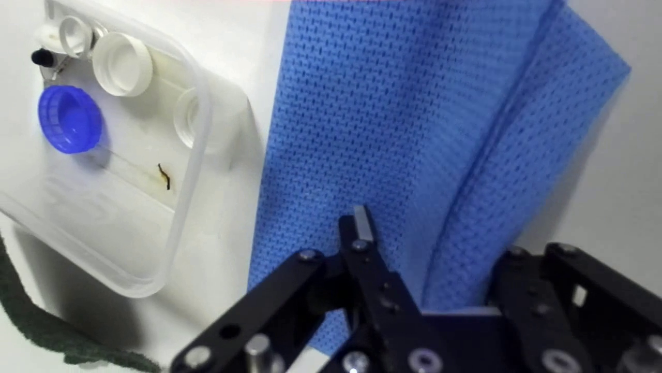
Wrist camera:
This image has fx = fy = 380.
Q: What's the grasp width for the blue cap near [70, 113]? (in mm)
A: That'd be about 38 mm.
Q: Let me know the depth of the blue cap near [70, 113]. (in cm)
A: Close to 22.7 cm.
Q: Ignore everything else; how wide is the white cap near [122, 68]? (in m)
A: Around 0.033 m, I'd say.
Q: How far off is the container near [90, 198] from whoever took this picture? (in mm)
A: It's about 250 mm away.
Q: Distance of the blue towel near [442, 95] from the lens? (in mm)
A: I'd say 147 mm.
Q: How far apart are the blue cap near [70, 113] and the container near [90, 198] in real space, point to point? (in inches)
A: It's about 2.2 in.
